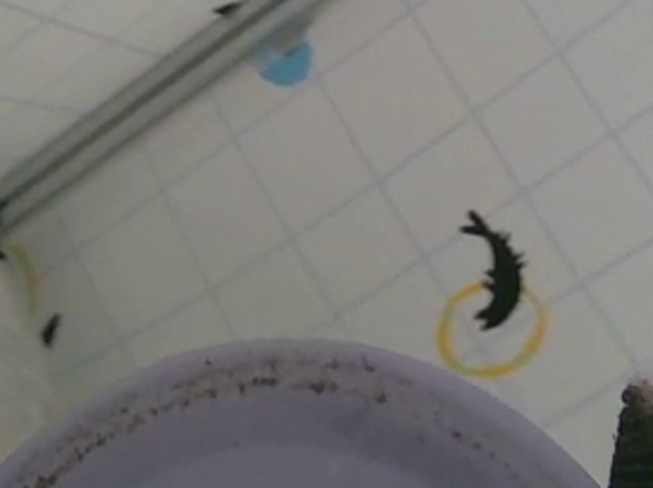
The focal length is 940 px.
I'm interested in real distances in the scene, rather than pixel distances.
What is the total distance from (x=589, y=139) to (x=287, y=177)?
228 millimetres

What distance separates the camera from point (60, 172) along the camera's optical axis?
76.6 centimetres

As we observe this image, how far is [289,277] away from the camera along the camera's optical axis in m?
0.733

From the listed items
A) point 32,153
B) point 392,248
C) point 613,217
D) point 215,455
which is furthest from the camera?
point 32,153

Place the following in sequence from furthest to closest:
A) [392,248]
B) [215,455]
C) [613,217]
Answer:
[392,248] > [613,217] > [215,455]

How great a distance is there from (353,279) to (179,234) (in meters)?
0.150

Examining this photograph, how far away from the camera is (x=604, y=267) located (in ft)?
2.170

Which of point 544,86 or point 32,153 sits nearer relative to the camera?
point 544,86

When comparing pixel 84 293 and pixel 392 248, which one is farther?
pixel 84 293

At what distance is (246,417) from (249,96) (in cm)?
67.4

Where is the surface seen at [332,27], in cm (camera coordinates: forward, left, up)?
(71.4, -0.5, 16.8)

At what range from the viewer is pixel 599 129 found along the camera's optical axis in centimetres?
65.8

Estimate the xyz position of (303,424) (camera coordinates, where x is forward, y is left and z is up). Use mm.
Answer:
(79, 2, -15)

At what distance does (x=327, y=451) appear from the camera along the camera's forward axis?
0.078m

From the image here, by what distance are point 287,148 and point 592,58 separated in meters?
0.237

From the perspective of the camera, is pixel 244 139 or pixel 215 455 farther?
pixel 244 139

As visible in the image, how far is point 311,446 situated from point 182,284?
0.693 metres

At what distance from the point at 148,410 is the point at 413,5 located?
25.57 inches

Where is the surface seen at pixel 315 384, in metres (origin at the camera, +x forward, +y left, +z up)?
(0.080, 0.001, -0.012)

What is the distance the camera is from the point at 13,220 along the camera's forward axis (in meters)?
0.782

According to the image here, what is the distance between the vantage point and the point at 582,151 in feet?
2.173

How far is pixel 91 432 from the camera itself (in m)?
0.077

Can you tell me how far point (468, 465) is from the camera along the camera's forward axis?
0.077m
